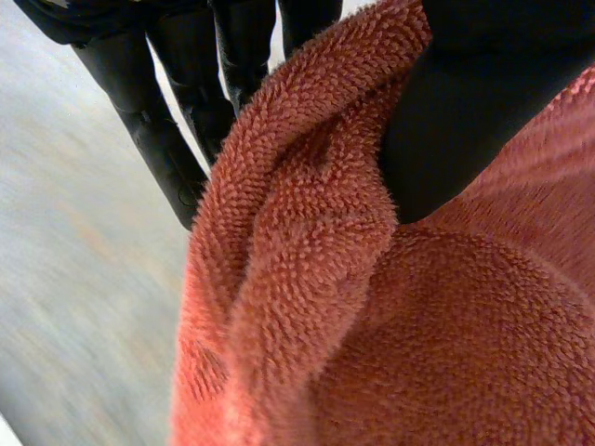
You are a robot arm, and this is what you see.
what depth is point <87, 285> at
A: 33.9 inches
B: 21.0 inches
Answer: B
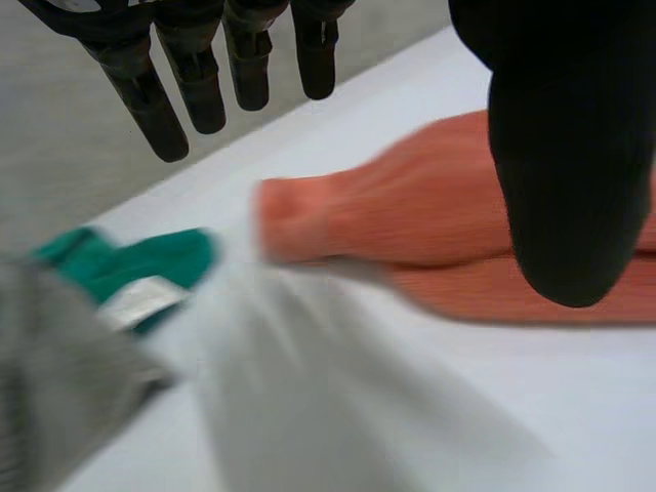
what depth is point <472, 74> at
A: 20.8 inches
B: 38.6 inches
Answer: A
